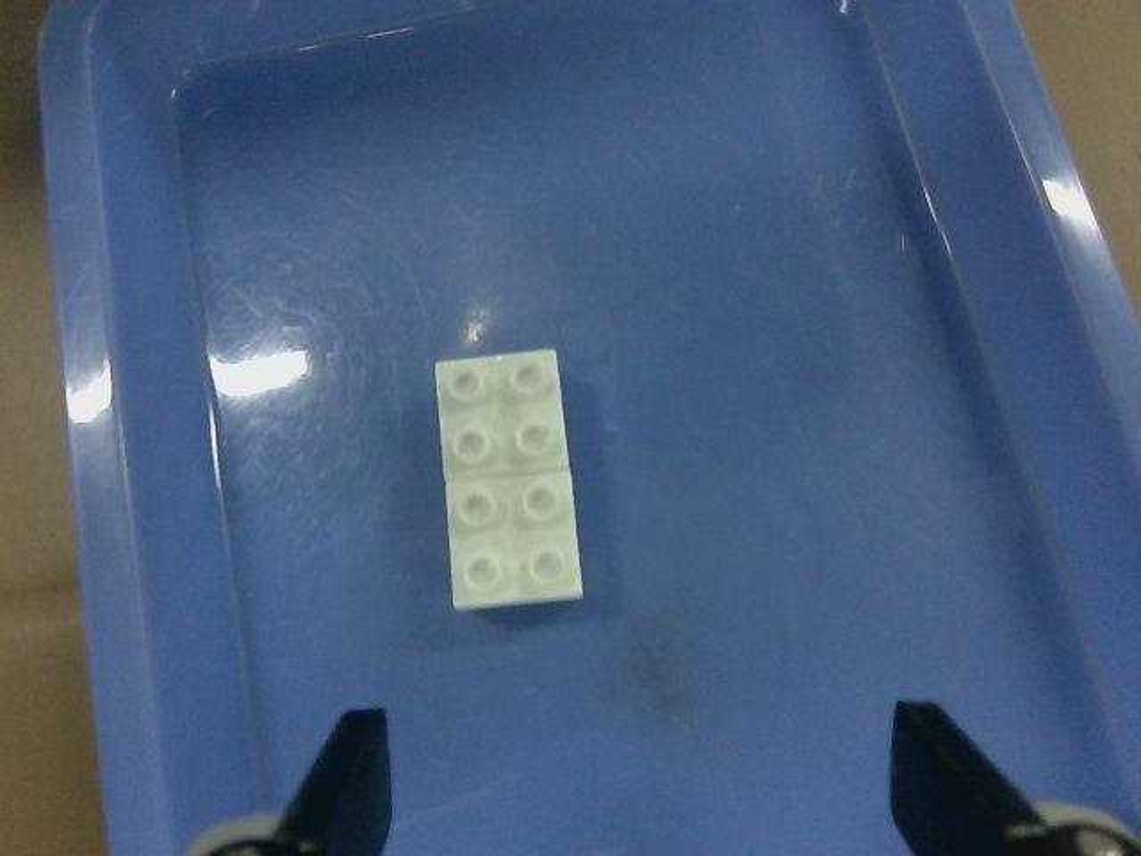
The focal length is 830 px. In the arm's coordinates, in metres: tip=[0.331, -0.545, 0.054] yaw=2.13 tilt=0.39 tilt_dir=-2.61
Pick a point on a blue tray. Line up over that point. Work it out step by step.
Blue tray: pixel (794, 230)
Where the gripper would land: (619, 711)
Error right in the image: about 0.056 m
Error up in the image: about 0.133 m
Image right, in the arm's axes = (cos(yaw), sin(yaw)) = (cos(2.13), sin(2.13)) = (-0.531, 0.848)
Image up, in the arm's axes = (-sin(yaw), cos(yaw)) = (-0.848, -0.531)
Move = error right * image right + error up * image up = 0.056 * (-0.531, 0.848) + 0.133 * (-0.848, -0.531) = (-0.143, -0.023) m
Target = tip + move = (0.331, -0.545) + (-0.143, -0.023) = (0.188, -0.568) m
Distance to move = sqrt((-0.143)^2 + (-0.023)^2) = 0.145 m
Lined up already (within 0.02 m)? 0.145 >= 0.02, so no
